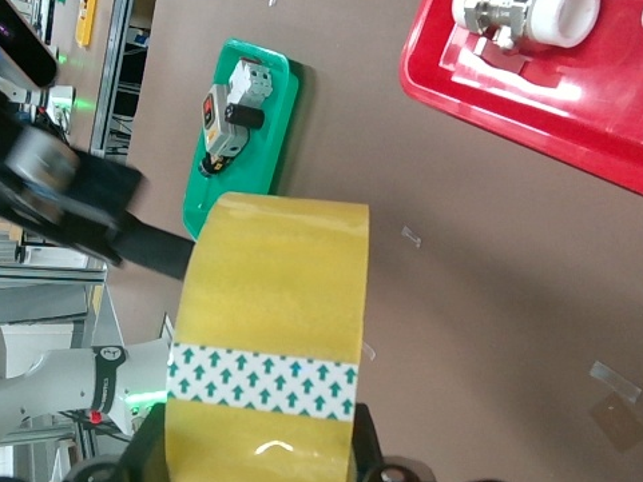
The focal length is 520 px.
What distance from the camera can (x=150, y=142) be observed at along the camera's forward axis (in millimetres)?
1277

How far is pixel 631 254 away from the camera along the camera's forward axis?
1.089 ft

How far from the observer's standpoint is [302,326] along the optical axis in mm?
139

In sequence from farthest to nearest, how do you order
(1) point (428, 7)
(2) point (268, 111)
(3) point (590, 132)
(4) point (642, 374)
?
(2) point (268, 111)
(1) point (428, 7)
(3) point (590, 132)
(4) point (642, 374)

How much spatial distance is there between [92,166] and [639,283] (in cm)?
32.7

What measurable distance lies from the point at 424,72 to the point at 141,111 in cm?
111.2

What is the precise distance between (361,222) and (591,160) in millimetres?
254

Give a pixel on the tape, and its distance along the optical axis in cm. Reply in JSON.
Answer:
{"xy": [266, 322], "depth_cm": 14.0}

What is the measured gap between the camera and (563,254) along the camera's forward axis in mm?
369

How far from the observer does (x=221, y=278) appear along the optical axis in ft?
0.477

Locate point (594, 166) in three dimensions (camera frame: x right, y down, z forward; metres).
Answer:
(0.178, -0.049, 0.345)

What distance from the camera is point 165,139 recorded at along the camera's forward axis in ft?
3.873

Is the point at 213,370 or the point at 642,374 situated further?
the point at 642,374

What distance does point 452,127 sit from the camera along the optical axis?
463 millimetres

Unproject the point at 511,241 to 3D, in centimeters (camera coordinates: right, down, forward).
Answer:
(14.6, 0.0, 40.4)

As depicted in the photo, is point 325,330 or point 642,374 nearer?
point 325,330

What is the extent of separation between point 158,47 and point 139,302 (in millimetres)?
644

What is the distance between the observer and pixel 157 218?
1177 millimetres
